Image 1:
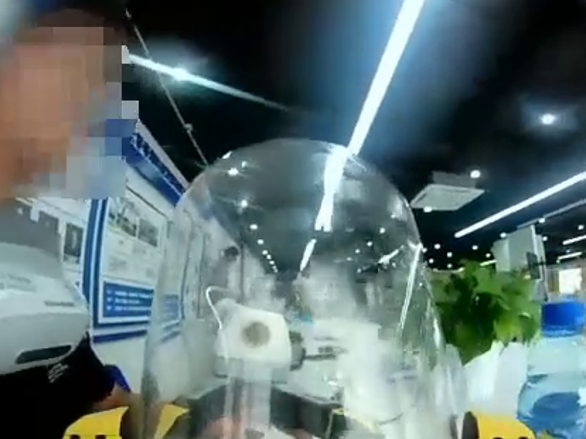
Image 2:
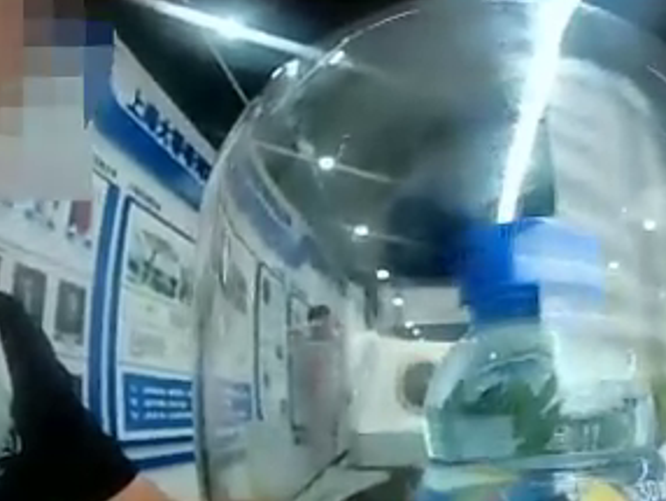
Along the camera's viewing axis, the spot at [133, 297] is two hundred fifteen centimetres out.
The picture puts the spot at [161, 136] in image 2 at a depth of two hundred forty-seven centimetres.
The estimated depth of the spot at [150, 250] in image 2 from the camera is two hundred thirty-two centimetres.
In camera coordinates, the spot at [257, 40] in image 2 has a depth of two hundred thirty-nine centimetres.
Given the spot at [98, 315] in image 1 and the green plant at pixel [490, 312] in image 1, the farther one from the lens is the spot at [98, 315] in image 1.
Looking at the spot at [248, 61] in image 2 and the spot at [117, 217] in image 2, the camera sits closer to the spot at [117, 217] in image 2.
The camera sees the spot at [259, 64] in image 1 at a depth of two hundred twenty-seven centimetres.
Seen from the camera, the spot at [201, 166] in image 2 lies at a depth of two hundred eighty-nine centimetres.
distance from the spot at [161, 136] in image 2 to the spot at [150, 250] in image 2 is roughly sixty centimetres
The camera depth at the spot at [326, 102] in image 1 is two hundred sixty-one centimetres.
